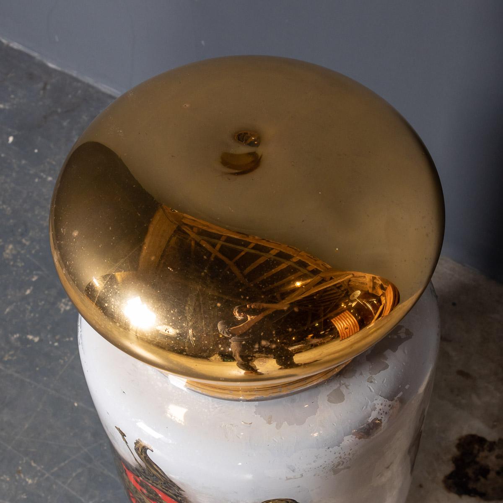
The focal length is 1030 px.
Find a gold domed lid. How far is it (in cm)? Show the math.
Position in the image: (246, 222)
Edges: (50, 234), (442, 210)
Size in the image = √((442 − 50)² + (234 − 210)²) = 393 px
Real size ≈ 27.0 cm
Depth = focal length × real size ÷ size in the image = 1030 × 27.0 ÷ 393 = 70.8 cm
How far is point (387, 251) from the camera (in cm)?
70.2
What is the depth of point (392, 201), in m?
0.708
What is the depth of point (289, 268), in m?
0.678
